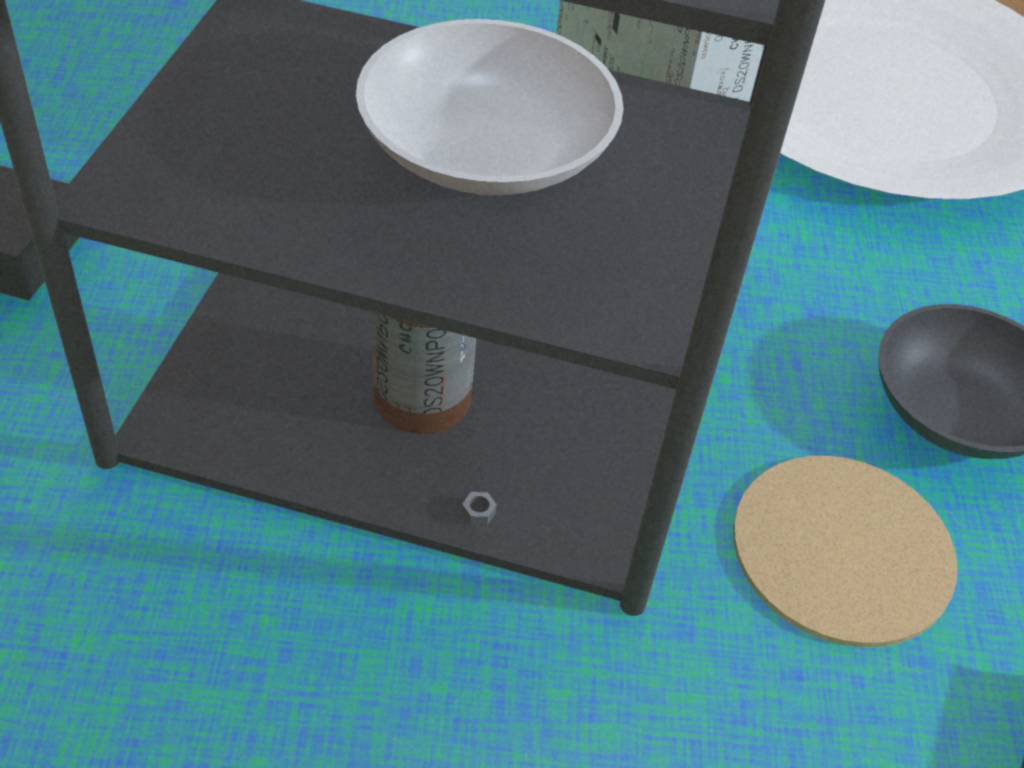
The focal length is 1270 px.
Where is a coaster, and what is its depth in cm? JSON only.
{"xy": [844, 551], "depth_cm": 56.3}
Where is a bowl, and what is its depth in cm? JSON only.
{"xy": [489, 105], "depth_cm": 51.8}
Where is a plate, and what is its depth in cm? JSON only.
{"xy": [914, 97], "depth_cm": 79.4}
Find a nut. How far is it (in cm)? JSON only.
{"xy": [482, 501], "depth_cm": 55.9}
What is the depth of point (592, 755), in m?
0.495
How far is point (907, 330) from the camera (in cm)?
63.4
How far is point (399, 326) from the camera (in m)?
0.534
